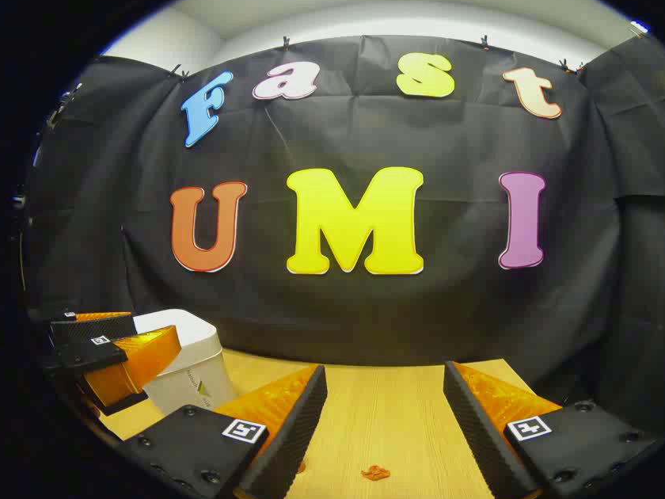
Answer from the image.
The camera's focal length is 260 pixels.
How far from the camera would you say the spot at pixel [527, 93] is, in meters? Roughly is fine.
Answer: 0.52 meters or so.
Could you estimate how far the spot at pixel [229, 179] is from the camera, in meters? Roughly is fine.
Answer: Roughly 0.74 meters.
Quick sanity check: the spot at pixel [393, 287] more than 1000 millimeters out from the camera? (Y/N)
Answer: N.
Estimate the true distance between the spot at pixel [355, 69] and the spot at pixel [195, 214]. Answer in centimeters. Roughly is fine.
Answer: Around 77 centimeters.
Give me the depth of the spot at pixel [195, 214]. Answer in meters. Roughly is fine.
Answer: The spot at pixel [195, 214] sits about 0.76 meters away.
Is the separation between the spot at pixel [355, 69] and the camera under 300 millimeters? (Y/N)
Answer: N.
